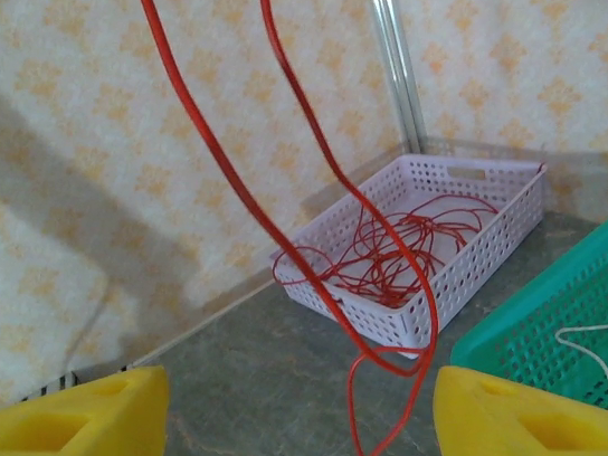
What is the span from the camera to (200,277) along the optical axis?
75.0cm

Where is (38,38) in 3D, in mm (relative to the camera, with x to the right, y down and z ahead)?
(-341, -243, 550)

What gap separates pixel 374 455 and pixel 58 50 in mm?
610

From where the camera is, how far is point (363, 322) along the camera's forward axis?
0.518 meters

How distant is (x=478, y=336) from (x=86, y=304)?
0.578 m

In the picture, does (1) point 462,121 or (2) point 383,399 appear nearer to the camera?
(2) point 383,399

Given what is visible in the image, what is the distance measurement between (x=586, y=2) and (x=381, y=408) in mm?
504

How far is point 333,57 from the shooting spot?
74.3cm

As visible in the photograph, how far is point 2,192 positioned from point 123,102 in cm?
20.2

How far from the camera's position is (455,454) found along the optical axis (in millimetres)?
83

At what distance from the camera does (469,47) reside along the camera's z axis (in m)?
0.657

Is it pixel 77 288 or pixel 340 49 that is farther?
pixel 340 49

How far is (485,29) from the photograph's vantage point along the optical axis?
24.39 inches

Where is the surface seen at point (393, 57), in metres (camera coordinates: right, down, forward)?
(0.161, -0.305, 0.776)

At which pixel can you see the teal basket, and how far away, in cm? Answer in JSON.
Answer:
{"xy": [576, 294], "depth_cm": 39.3}

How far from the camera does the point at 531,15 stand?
552 mm

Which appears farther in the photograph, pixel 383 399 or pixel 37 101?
pixel 37 101

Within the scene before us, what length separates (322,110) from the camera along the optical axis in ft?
2.501

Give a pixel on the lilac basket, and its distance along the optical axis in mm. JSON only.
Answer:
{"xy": [486, 252], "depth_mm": 531}
